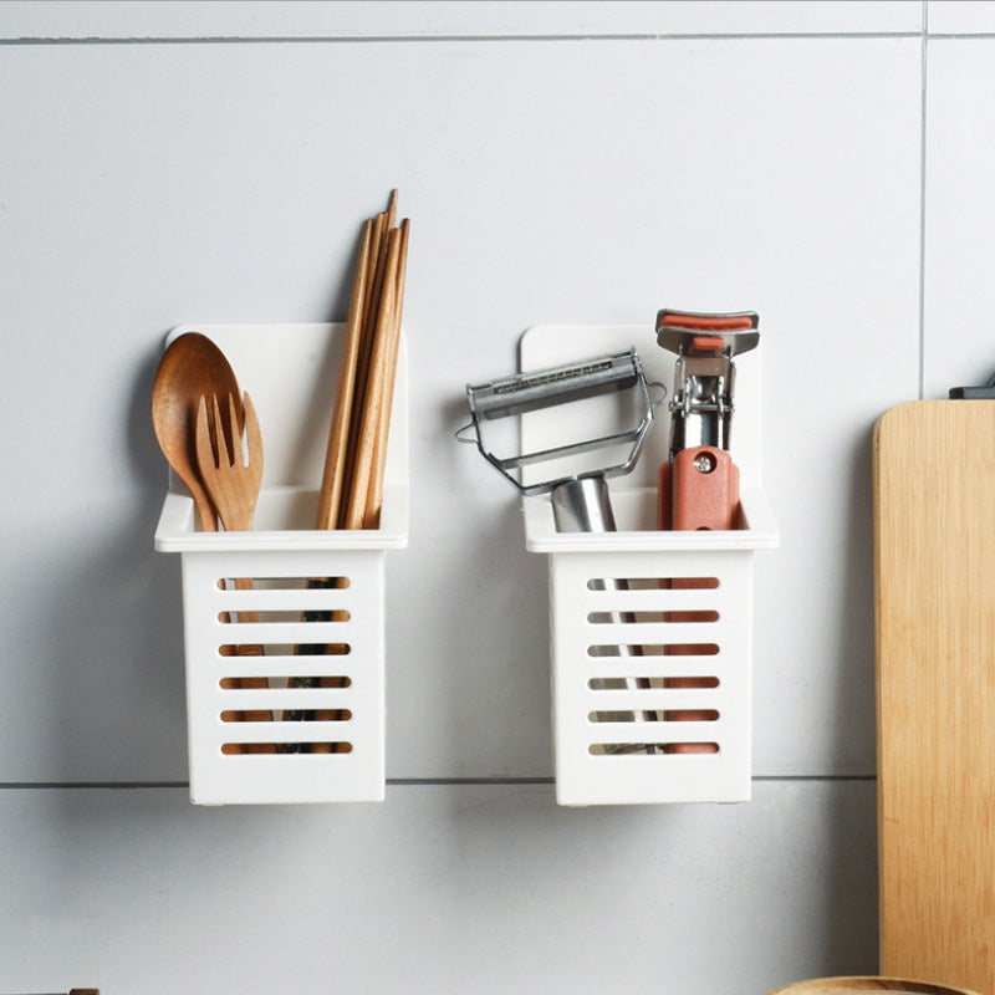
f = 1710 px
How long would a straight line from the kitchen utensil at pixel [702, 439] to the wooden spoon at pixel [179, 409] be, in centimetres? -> 20.8 cm
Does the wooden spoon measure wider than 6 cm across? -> no
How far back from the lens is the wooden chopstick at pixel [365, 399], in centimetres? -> 67.5 cm
